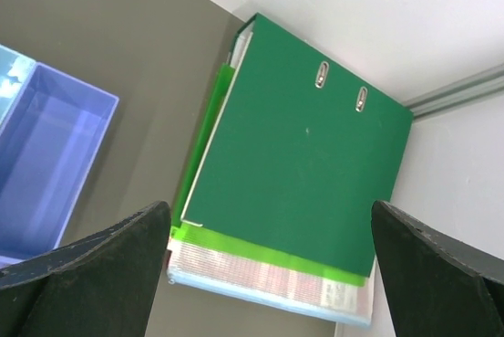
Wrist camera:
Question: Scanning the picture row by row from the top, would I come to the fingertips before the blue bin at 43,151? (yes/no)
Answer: No.

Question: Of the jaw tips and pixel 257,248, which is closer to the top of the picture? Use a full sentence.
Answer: The jaw tips are nearer the top of the picture than pixel 257,248.

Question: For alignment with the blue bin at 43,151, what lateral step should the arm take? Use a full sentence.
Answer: Centering the tool tip on the blue bin at 43,151 calls for a sideways translation of 23.9 cm to the left.

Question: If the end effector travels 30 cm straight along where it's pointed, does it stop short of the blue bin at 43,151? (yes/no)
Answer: no

